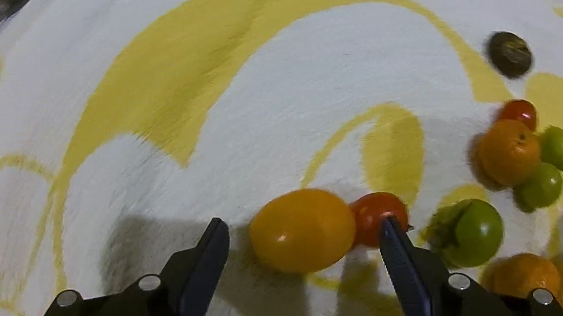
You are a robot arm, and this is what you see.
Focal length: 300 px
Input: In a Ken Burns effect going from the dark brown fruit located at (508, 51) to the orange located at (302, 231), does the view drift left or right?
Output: left
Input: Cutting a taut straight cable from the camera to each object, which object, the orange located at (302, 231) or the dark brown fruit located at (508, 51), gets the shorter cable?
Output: the orange
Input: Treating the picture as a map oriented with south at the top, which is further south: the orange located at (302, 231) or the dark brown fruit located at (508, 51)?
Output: the dark brown fruit
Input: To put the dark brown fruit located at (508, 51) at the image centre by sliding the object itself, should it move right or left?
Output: left
